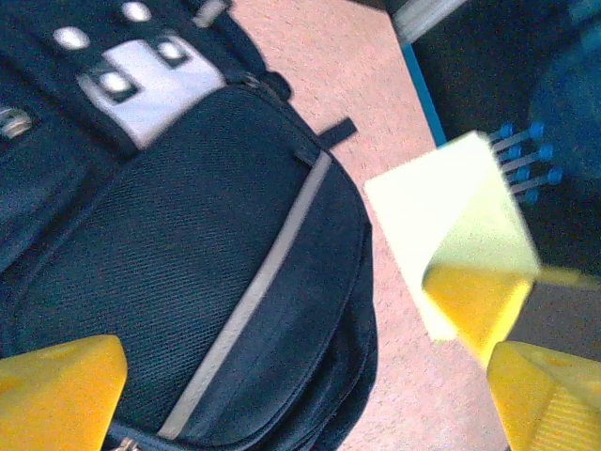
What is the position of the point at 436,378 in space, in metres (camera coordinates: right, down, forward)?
(0.171, 0.193, 0.458)

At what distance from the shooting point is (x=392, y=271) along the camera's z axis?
464 millimetres

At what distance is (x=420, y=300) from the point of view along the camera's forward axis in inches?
6.39

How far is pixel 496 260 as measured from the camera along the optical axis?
0.516 ft

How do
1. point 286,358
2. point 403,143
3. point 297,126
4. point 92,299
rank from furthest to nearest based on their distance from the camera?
point 403,143, point 297,126, point 286,358, point 92,299

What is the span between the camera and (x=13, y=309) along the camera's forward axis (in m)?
0.17

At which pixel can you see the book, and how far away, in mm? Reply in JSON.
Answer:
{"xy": [441, 216], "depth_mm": 162}

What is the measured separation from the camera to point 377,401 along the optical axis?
39.3 centimetres

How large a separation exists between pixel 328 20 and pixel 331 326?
464mm

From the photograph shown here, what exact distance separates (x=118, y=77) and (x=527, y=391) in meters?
0.26

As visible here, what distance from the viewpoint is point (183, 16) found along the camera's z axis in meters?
0.30

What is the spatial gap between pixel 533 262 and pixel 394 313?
301mm

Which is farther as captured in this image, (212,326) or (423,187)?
(212,326)

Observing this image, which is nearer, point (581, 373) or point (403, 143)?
point (581, 373)

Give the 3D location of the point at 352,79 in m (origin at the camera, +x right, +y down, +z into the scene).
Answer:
(0.075, -0.211, 0.528)

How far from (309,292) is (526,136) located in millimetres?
502

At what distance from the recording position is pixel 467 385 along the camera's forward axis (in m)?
0.49

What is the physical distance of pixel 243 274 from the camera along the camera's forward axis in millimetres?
223
